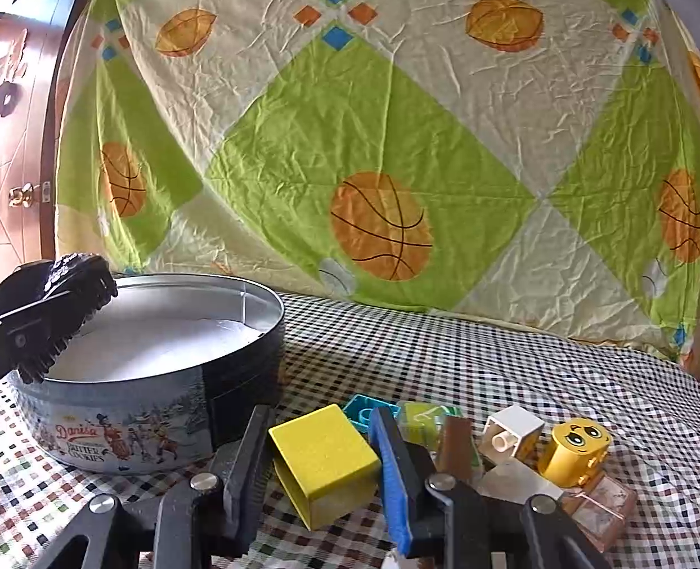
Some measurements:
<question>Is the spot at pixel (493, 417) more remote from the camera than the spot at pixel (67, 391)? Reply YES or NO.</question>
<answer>YES.</answer>
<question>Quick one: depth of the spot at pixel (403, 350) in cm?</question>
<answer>40.1 cm.</answer>
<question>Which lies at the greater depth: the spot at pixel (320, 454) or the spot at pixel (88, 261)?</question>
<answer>The spot at pixel (88, 261).</answer>
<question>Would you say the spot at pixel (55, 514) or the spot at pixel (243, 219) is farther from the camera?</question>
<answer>The spot at pixel (243, 219).</answer>
